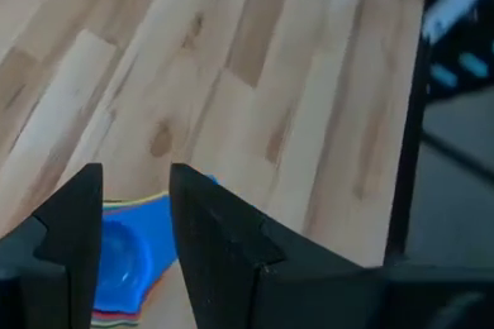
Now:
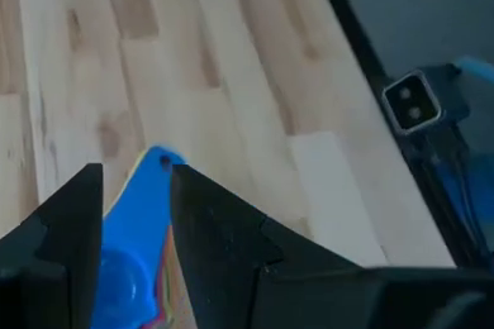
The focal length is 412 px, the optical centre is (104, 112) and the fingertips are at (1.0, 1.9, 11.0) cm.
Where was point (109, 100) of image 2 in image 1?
[182, 108]
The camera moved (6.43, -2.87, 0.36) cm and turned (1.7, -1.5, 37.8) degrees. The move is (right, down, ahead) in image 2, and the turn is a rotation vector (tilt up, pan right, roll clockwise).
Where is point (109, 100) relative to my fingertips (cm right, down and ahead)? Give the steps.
In image 1: (182, 108)
Lens distortion: small
Corrected for the turn = (182, 108) rotated by (-1.7, 1.5, -37.8) degrees = (177, 69)
Shift in x = 177 − 109 = 68 px
Pixels from centre = 177 − 104 = 73 px
Depth = (focal length × move right − pixels from centre × move ahead) ÷ shift = (412 × 6.43 − 73 × 0.36) ÷ 68 = (2649.16 − 26.28) ÷ 68 = 2622.88 ÷ 68 = 38.6 cm
Right of the camera = (x − centre x) × depth ÷ focal length = (109 − 104) × 38.6 ÷ 412 = 0.5 cm
Down from the camera = (y − centre y) × depth ÷ focal length = (100 − 112) × 38.6 ÷ 412 = -1.1 cm
Offset = (right, down, depth) − fingertips = (0.5, -1.1, 38.6) − (1.0, 1.9, 11.0) = (-0.5, -3.0, 27.6) cm
Would closing now pinch that exact spot? no
